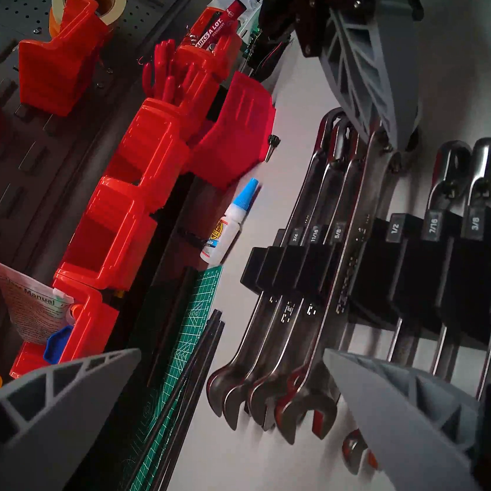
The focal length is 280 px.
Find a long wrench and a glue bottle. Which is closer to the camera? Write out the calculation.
Long wrench: pixel (250, 346), depth ≈ 18.5 cm
Glue bottle: pixel (229, 225), depth ≈ 31.5 cm
Comparison: 18.5 < 31.5
Closer to the camera: long wrench
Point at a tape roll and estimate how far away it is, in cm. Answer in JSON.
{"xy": [112, 6], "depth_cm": 35.1}
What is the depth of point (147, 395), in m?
0.35
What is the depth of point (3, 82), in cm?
35.3
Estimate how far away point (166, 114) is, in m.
0.31
